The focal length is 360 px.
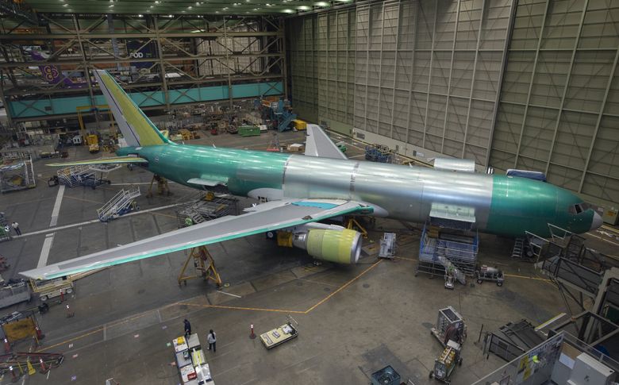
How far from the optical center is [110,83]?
27250 millimetres

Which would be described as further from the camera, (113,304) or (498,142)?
(498,142)

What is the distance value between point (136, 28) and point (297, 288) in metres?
55.6

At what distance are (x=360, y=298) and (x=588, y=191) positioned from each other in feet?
67.5

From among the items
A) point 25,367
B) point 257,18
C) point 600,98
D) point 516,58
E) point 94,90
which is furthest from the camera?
point 257,18

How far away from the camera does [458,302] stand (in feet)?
59.9

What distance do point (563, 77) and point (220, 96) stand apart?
48.6 m

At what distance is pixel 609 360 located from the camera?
1162 centimetres

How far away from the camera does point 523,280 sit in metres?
20.0

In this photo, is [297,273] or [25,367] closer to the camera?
[25,367]

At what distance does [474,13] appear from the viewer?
31.8 meters

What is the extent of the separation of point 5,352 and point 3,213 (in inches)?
713

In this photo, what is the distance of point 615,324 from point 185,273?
65.8 feet

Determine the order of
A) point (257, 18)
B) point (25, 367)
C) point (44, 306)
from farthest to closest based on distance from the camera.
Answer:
point (257, 18) > point (44, 306) > point (25, 367)

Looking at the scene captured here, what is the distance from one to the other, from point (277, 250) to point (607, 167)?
23883 millimetres

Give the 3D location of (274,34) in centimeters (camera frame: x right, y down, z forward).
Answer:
(-614, -2748, 6244)

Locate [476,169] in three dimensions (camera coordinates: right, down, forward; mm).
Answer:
(15885, -2188, 34125)

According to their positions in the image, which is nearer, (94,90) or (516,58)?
(516,58)

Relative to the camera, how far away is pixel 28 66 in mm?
47281

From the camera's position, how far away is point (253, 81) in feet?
213

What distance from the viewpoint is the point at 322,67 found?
5597cm

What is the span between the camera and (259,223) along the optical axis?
20078 mm

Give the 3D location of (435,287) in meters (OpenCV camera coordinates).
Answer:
(6.83, 5.17, 19.48)
